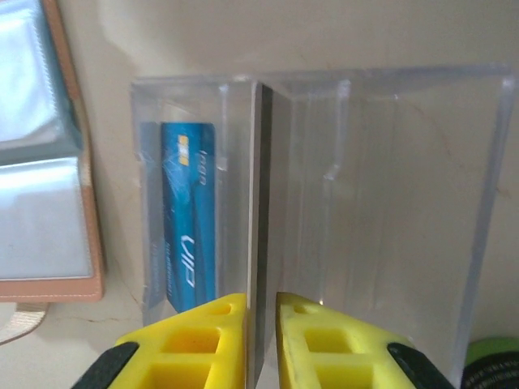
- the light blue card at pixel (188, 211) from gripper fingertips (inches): 1.9
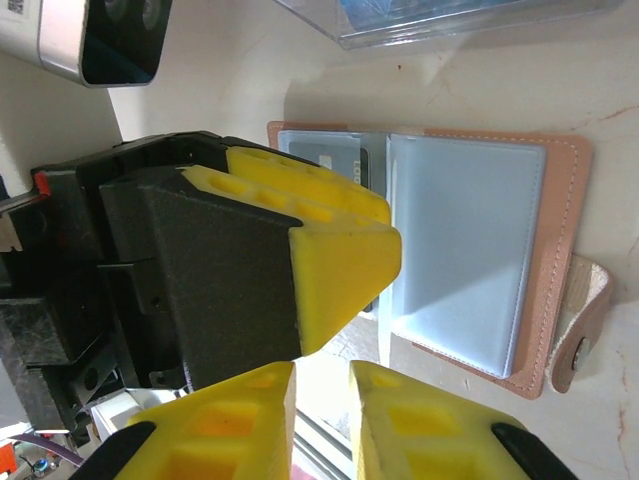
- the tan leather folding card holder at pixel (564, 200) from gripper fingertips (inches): 4.0
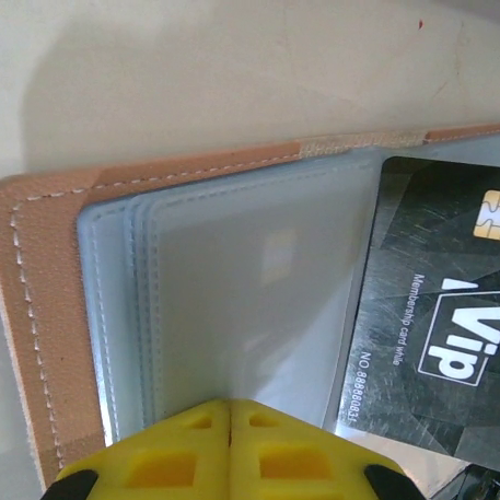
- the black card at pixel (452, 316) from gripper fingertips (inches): 2.3
